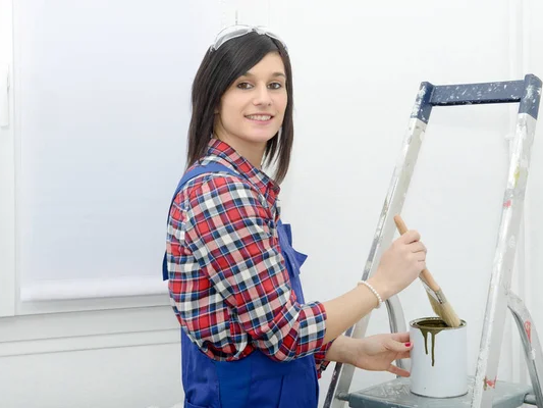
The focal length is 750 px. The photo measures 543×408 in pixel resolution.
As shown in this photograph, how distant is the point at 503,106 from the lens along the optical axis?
2284 mm

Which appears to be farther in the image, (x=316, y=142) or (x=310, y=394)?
(x=316, y=142)

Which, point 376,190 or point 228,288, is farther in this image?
point 376,190

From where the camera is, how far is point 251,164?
1.44 m

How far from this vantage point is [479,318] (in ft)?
7.62

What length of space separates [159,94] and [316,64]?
0.47m

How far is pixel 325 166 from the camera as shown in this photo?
2.21 meters

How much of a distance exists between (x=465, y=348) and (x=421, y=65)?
3.47 feet

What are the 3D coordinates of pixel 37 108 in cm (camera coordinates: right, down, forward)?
(-60, -25, 195)

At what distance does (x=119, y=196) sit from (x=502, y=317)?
106cm

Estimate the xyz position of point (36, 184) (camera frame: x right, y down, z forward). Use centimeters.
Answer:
(-61, -5, 195)

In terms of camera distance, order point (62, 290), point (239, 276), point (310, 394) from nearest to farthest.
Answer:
point (239, 276)
point (310, 394)
point (62, 290)

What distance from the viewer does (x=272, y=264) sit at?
1259 mm

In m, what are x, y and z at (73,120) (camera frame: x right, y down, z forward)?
(-0.52, -0.22, 1.97)

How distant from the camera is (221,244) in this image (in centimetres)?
123

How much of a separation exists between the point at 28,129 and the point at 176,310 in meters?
0.85

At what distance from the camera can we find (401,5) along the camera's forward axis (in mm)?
2244

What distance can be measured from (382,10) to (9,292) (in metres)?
1.32

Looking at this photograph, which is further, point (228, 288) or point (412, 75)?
point (412, 75)

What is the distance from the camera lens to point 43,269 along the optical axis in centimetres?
197

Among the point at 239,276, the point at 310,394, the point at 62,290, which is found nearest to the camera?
the point at 239,276

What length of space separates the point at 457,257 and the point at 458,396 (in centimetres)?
87

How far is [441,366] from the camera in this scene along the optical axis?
1.46 m
